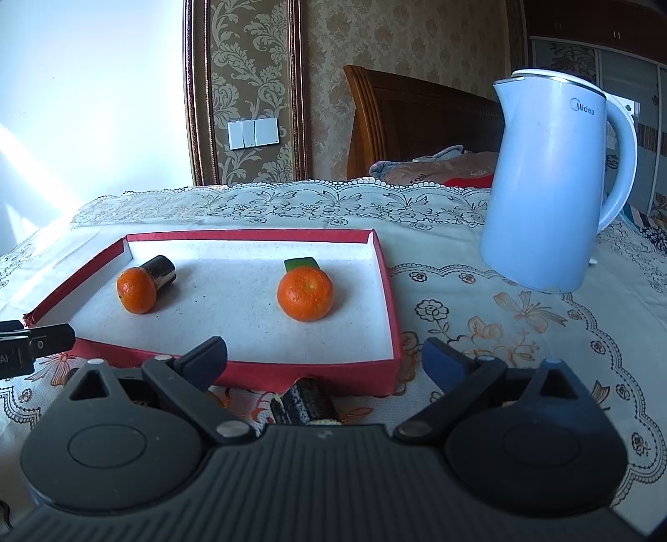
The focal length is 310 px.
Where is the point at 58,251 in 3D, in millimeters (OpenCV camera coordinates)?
(-461, -22, 396)

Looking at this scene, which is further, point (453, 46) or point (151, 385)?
point (453, 46)

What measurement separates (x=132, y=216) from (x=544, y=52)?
3834mm

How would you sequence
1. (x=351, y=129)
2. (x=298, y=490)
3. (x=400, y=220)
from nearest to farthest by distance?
(x=298, y=490), (x=400, y=220), (x=351, y=129)

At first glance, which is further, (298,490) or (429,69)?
(429,69)

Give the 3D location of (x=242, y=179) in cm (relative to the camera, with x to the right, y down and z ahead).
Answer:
(-26.3, -27.6, 96.4)

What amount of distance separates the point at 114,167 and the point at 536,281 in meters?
1.035

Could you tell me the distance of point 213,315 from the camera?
10.07 inches

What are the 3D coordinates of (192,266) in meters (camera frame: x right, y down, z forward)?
(-0.149, 0.003, 0.334)

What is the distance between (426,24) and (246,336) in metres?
1.791

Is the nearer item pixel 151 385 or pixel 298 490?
pixel 298 490

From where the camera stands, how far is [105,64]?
0.600 metres

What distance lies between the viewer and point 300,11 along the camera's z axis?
82.6 centimetres

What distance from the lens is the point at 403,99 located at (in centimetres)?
120.7

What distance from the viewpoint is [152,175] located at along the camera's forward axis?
32.44 inches

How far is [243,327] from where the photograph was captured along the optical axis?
243 millimetres

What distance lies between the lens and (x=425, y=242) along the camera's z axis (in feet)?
1.243

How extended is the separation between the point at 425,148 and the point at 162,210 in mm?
1196

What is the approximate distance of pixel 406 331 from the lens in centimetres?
23.5

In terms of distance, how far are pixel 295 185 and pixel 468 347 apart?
18.32 inches

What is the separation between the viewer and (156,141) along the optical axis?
2.574 feet

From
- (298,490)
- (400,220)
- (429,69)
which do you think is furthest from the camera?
(429,69)

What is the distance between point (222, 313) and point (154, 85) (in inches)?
32.72
